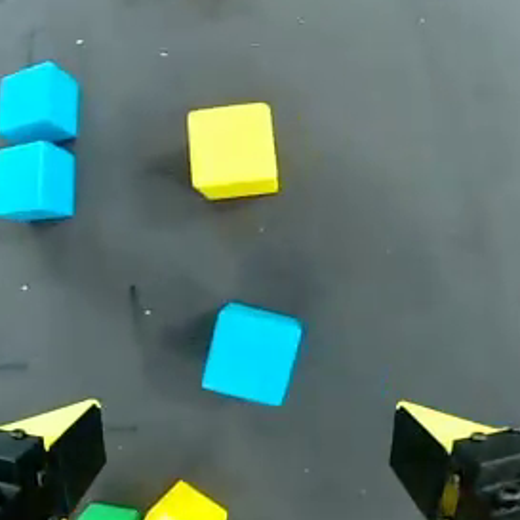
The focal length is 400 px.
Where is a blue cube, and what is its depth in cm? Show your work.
Location: (252, 359)
Endpoints: (212, 343), (293, 364)
Apparent size = √((293 - 212)² + (364 - 343)²) = 84 px
Actual size ≈ 3.0 cm
Distance from the camera = focal length · actual size / apparent size = 400 · 3.0 / 84 = 14.3 cm
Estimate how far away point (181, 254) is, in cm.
17.3
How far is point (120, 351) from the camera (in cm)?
17.6
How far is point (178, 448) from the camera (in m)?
0.172
